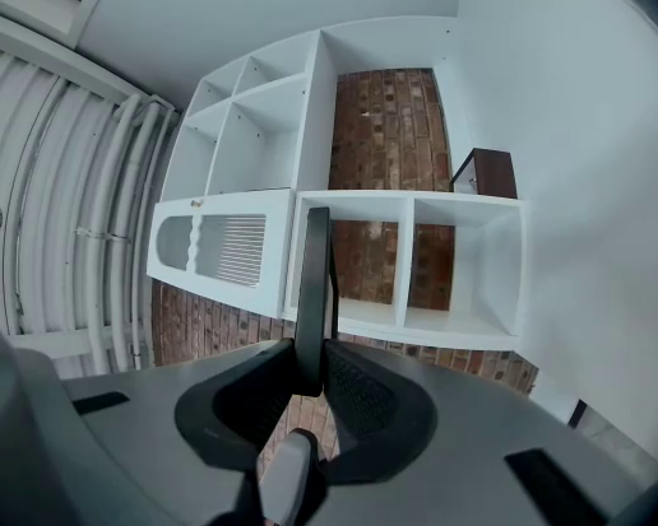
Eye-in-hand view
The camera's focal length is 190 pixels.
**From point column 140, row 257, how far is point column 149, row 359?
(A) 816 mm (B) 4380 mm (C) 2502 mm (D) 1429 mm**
(A) 816 mm

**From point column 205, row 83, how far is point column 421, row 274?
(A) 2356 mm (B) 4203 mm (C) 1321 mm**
(C) 1321 mm

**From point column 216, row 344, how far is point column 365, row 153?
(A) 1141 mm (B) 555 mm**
(A) 1141 mm

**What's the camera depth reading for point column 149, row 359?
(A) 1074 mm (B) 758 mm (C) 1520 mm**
(A) 1074 mm

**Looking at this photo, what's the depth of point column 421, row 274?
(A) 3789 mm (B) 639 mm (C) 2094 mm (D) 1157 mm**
(B) 639 mm

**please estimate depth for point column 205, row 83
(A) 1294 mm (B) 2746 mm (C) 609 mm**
(C) 609 mm

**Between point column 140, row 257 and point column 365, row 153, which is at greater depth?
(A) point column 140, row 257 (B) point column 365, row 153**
(A) point column 140, row 257

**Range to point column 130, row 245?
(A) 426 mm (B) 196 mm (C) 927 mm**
(C) 927 mm

